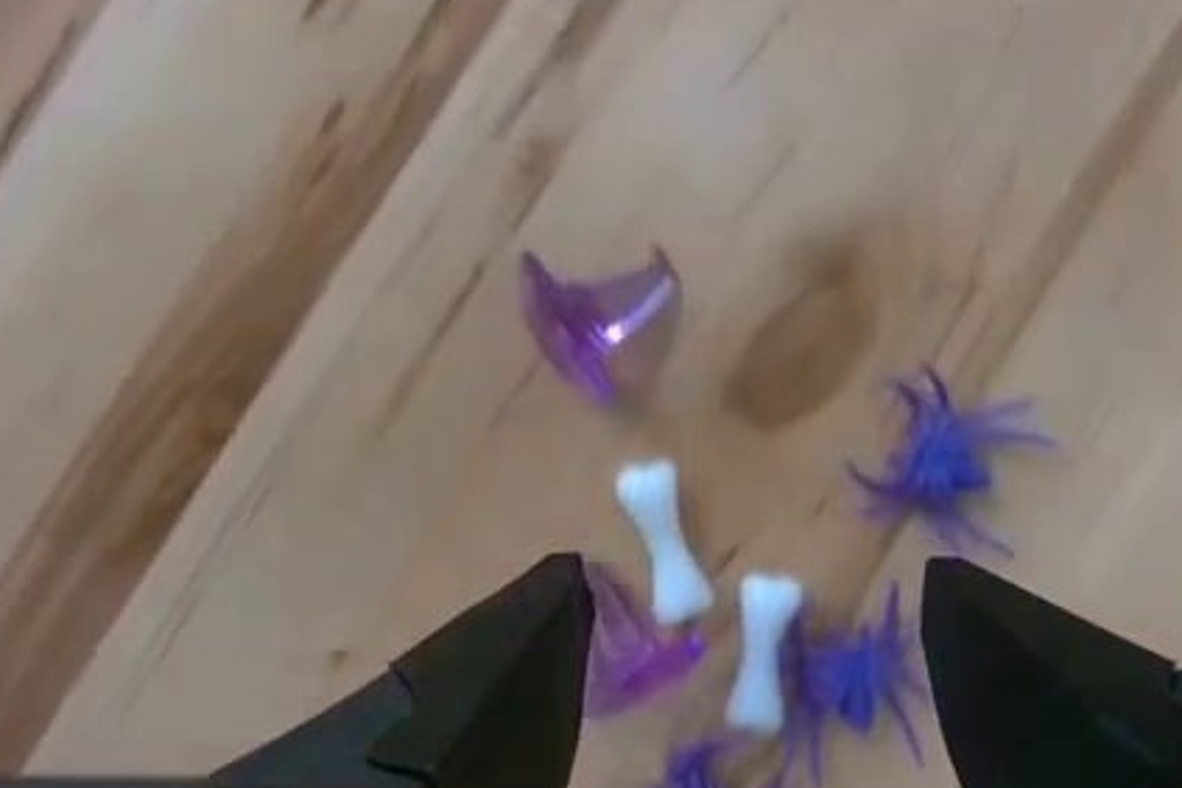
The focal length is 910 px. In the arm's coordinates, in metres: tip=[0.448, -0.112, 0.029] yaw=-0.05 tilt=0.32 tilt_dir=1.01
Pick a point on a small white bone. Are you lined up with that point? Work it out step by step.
Small white bone: at (644, 479)
Where the gripper would land: (714, 552)
Gap right in the image: about -0.012 m
Gap up in the image: about 0.011 m
Image right, in the arm's axes = (cos(yaw), sin(yaw)) = (cos(-0.05), sin(-0.05)) = (0.999, -0.050)
Image up, in the arm's axes = (-sin(yaw), cos(yaw)) = (0.050, 0.999)
Move = gap right * image right + gap up * image up = -0.012 * (0.999, -0.050) + 0.011 * (0.050, 0.999) = (-0.011, 0.012) m
New position = tip + move = (0.448, -0.112) + (-0.011, 0.012) = (0.437, -0.100) m
Length of the move = sqrt((-0.011)^2 + 0.012^2) = 0.016 m
Lined up (within 0.02 m)? 0.016 < 0.02, so yes
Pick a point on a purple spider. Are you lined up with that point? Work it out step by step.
Purple spider: at (937, 468)
Where the gripper would land: (714, 552)
Gap right in the image: about 0.036 m
Gap up in the image: about 0.013 m
Image right, in the arm's axes = (cos(yaw), sin(yaw)) = (cos(-0.05), sin(-0.05)) = (0.999, -0.050)
Image up, in the arm's axes = (-sin(yaw), cos(yaw)) = (0.050, 0.999)
Move = gap right * image right + gap up * image up = 0.036 * (0.999, -0.050) + 0.013 * (0.050, 0.999) = (0.037, 0.011) m
New position = tip + move = (0.448, -0.112) + (0.037, 0.011) = (0.485, -0.101) m
Length of the move = sqrt(0.037^2 + 0.011^2) = 0.039 m
Lined up (within 0.02 m)? 0.039 >= 0.02, so no
